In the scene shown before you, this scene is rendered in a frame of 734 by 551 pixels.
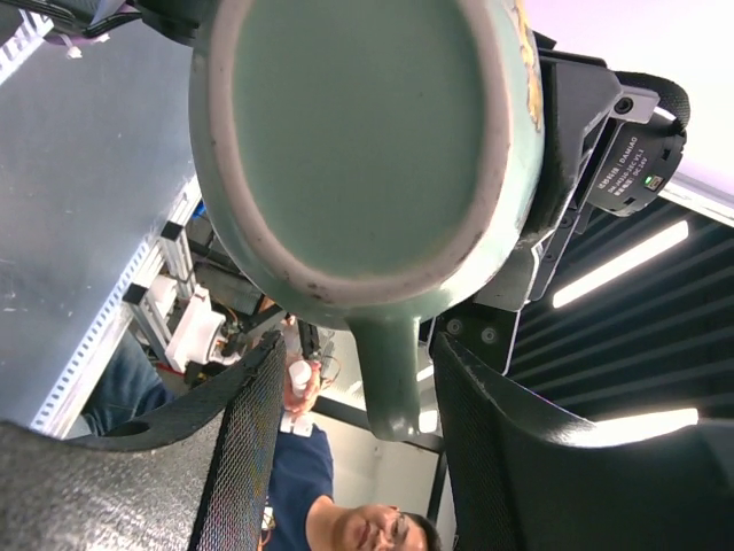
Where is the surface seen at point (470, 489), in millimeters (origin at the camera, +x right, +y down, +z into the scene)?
(20, 42, 89)

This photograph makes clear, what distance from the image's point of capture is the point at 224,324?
94.4 cm

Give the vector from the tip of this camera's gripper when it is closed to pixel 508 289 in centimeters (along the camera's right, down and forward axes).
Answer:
(6.4, -1.3, 4.3)

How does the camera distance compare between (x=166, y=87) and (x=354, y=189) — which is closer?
(x=354, y=189)

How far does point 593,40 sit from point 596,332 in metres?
2.47

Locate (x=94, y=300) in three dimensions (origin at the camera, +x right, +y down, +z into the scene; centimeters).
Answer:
(-33.7, 2.7, 55.0)

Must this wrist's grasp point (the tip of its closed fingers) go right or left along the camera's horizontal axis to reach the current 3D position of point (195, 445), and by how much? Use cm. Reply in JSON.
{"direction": "left", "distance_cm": 2.2}

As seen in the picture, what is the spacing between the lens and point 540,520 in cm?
6.1

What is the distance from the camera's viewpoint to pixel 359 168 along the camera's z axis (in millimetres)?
67

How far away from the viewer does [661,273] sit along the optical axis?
2.36 m

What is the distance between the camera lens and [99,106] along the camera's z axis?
419mm

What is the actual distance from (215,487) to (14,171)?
1.265ft

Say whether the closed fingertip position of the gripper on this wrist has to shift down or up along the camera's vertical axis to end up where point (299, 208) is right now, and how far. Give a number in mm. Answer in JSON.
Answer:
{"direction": "up", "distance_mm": 29}

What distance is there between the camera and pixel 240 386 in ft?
0.30

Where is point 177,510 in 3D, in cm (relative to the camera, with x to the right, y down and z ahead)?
(-2.6, 3.2, 6.1)

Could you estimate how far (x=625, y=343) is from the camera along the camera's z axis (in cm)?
244.9

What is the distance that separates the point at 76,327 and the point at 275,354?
0.52 meters

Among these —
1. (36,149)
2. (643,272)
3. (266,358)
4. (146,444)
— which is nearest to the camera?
(146,444)

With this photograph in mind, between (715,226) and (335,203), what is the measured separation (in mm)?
2690

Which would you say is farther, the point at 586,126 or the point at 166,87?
the point at 166,87

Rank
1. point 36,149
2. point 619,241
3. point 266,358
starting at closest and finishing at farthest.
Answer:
point 266,358 → point 36,149 → point 619,241

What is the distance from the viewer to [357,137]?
6.6cm

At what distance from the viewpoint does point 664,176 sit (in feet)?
0.77

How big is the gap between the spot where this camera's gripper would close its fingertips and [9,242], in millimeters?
365

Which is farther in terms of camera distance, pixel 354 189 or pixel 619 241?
pixel 619 241

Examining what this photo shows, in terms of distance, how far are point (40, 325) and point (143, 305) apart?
8.23 inches

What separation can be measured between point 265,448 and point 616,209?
0.774 feet
